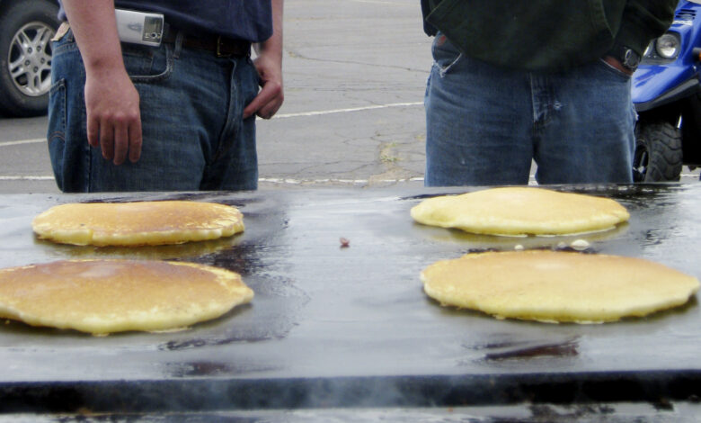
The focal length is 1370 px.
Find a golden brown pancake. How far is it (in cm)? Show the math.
Pixel: (520, 212)
Endpoints: (411, 211), (628, 214)
Size in the image = sqrt((628 - 411)^2 + (214 - 211)^2) = 217 px
True size: about 31.4 cm
Depth = focal length * true size / size in the image = 1370 * 31.4 / 217 = 198.2 cm
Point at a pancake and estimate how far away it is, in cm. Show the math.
Pixel: (558, 285)
Endpoints: (423, 283), (696, 291)
Size in the image = sqrt((696 - 423)^2 + (291 - 283)^2) = 273 px
True size: about 32.5 cm
Depth = focal length * true size / size in the image = 1370 * 32.5 / 273 = 163.1 cm
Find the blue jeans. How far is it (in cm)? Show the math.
Pixel: (168, 121)
Endpoints: (49, 121), (254, 121)
Size in the image = 254 - 49 = 205 px
True size: about 35.1 cm
Depth = focal length * true size / size in the image = 1370 * 35.1 / 205 = 234.6 cm
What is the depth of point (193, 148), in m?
2.344
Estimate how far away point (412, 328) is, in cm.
155.1
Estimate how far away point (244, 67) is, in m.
2.441
